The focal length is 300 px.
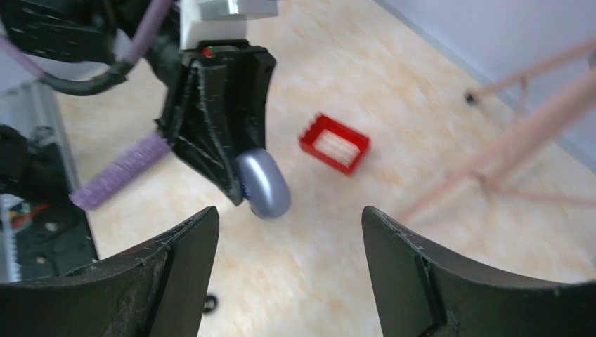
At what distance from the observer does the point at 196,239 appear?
11.3cm

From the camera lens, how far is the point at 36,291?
43 millimetres

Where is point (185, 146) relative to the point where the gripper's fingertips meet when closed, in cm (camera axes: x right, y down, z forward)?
(-9.3, -4.1, 11.3)

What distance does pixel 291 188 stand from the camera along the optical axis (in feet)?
1.618

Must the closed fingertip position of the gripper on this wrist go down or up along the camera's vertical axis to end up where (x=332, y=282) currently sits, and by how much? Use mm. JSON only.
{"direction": "down", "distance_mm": 136}

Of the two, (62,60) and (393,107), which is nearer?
(62,60)

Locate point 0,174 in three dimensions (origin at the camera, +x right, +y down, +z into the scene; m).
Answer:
(-0.423, 0.005, 0.427)

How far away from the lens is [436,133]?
1.670 ft

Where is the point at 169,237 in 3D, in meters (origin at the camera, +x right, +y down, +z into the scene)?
(-0.042, 0.022, 0.099)

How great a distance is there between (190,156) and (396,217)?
31.7 centimetres

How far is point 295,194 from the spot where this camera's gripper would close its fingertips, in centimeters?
33.9

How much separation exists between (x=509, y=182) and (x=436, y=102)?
17.6 cm

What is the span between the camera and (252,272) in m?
0.442

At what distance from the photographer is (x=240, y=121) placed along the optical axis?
0.887 feet

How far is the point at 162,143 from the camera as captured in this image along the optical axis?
52.3cm

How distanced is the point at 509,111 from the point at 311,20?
0.430 m

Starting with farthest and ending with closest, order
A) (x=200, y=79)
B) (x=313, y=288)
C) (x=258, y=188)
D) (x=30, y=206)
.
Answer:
(x=30, y=206), (x=313, y=288), (x=258, y=188), (x=200, y=79)

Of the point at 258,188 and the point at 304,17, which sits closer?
the point at 258,188

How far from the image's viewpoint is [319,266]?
1.426 feet

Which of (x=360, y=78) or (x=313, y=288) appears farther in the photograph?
(x=360, y=78)

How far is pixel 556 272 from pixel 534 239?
4.6cm

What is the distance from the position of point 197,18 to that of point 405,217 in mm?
322

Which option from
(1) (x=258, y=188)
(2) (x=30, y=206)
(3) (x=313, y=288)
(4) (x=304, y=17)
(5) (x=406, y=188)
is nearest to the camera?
(1) (x=258, y=188)

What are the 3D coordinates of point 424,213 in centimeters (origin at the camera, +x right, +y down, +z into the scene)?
(18.9, 6.3, 45.2)

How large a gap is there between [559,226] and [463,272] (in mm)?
486

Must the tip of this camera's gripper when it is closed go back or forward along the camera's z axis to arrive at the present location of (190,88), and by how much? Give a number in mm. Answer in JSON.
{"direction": "forward", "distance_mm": 75}

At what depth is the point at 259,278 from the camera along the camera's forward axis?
0.436 m
